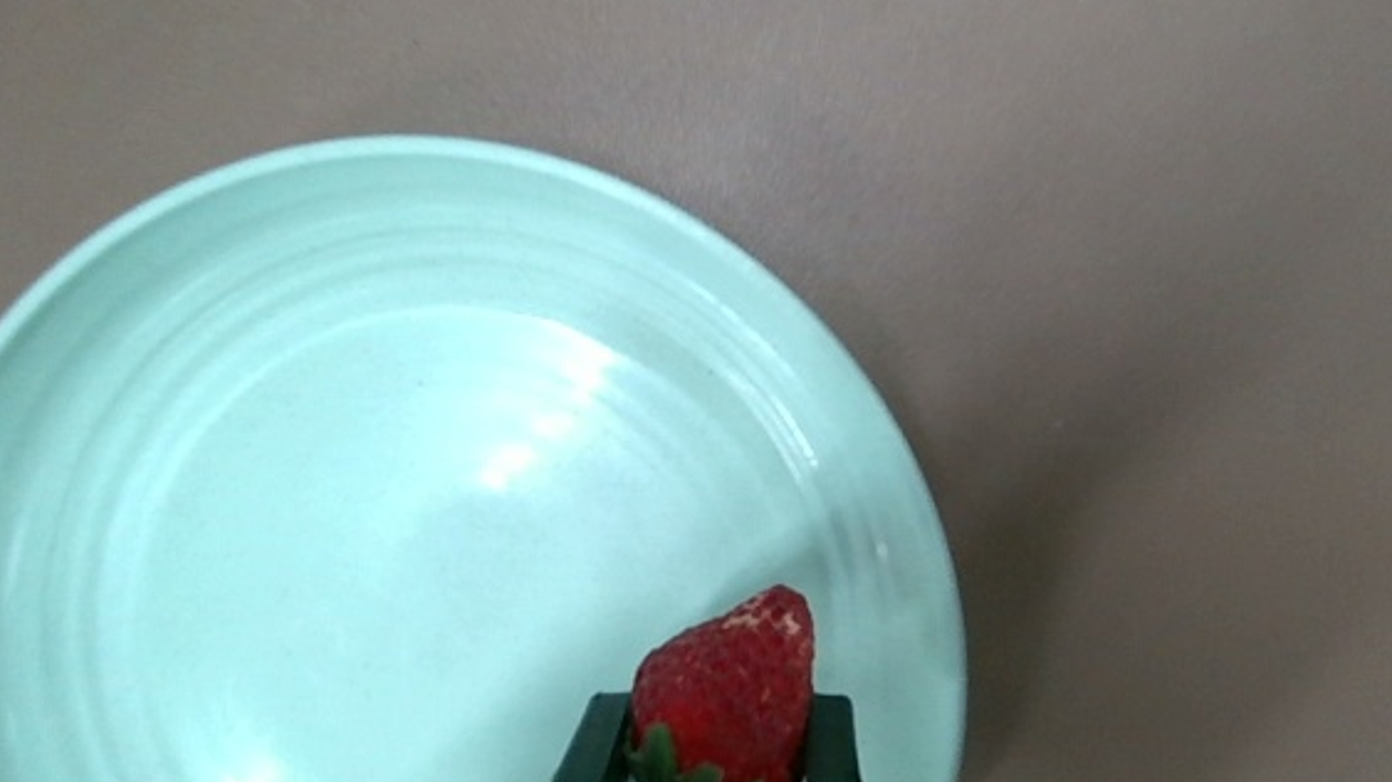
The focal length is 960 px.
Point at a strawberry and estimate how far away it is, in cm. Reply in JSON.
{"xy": [723, 699], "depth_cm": 14.0}
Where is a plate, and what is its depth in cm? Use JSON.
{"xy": [381, 434], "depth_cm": 19.3}
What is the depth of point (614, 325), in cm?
18.8
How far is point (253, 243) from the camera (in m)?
0.18
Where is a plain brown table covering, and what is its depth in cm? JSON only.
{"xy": [1133, 107], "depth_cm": 19.3}
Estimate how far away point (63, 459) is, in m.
0.18
